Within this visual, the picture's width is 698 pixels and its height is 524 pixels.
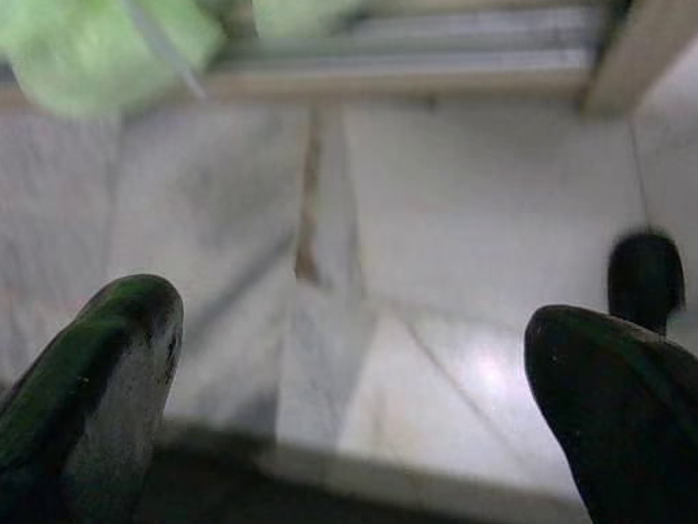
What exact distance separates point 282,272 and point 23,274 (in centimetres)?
41.0

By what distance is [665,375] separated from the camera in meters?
0.071

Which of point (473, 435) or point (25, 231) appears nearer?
point (473, 435)

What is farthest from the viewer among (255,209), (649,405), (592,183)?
(255,209)

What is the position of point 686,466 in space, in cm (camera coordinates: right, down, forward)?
(3.9, 2.4, 6.5)

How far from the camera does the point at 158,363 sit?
0.090 m

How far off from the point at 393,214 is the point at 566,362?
57.1cm

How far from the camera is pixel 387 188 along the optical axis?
661mm

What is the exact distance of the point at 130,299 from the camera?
85 mm

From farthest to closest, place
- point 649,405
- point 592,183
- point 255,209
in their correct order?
point 255,209 → point 592,183 → point 649,405

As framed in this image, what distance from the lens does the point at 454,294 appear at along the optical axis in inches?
25.23

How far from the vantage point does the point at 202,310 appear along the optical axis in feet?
2.376

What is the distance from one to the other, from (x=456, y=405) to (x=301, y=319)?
0.686ft

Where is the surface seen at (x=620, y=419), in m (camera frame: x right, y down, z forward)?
(0.037, 0.021, 0.076)

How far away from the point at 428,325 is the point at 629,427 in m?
0.574

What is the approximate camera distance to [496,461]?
63.0 cm

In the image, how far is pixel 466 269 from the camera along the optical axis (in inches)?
25.11

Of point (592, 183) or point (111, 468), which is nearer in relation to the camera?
point (111, 468)

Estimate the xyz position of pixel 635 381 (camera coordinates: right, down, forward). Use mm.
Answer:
(37, 16, 73)

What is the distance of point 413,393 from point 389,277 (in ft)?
0.456

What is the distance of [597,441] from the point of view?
8.2 cm

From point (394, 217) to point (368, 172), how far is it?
6.3 cm

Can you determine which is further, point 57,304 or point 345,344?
point 57,304
